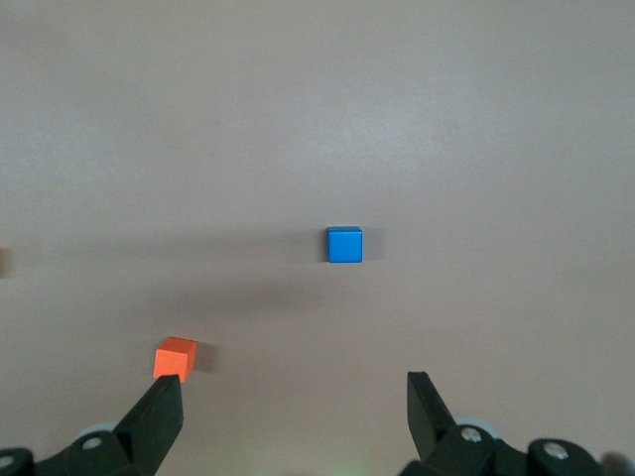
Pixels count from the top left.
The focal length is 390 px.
The camera depth at the blue block at pixel [344, 245] is 57.0 cm.
Relative to the camera, the orange-red cube at pixel [176, 358] sits at a depth of 59.7 cm.
The distance between the lens and point [439, 130] is 58.9 cm.
In the real scene, the orange-red cube at pixel [176, 358] and point [572, 166] are separated by 69.1 cm, point to point.
